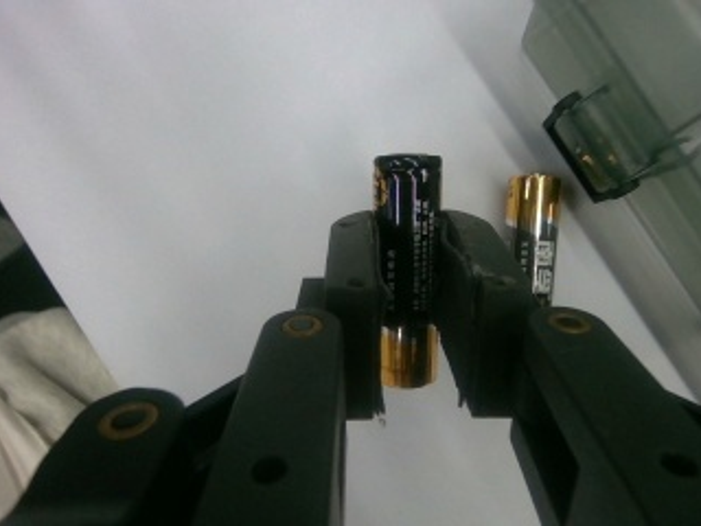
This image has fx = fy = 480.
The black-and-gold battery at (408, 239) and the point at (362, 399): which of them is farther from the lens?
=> black-and-gold battery at (408, 239)
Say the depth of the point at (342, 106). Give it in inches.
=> 5.6
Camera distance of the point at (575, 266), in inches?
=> 5.2
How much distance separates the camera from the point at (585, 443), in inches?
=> 2.1
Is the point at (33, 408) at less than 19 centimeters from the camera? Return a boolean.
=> false
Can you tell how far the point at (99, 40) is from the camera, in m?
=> 0.157
